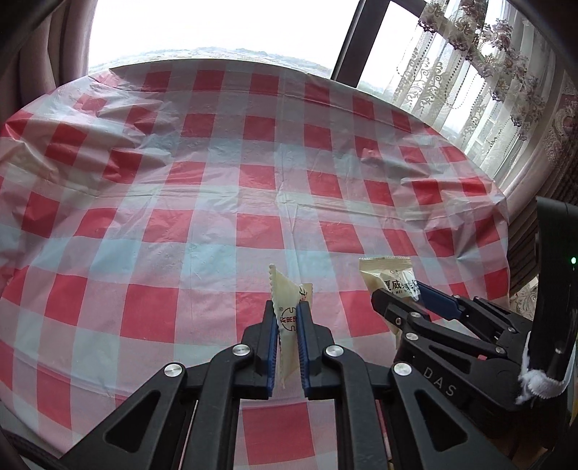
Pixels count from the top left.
Range to the point at x=258, y=203? Round it.

12 inches

Range to the red-and-white checked tablecloth at x=217, y=181? Round it.

12 inches

Range to the point at x=355, y=383? Round it.

2 inches

Range to the point at x=220, y=266? Round it.

9 inches

Range to the point at x=366, y=255? Round it.

11 inches

Range to the point at x=388, y=291? Round it.

6 inches

Camera-wise, the point at x=295, y=66 or the point at x=191, y=354, which is closer?

the point at x=191, y=354

Estimate the distance that separates the red-and-white checked tablecloth at x=217, y=181 and the point at x=220, y=266. Round it.

6 inches

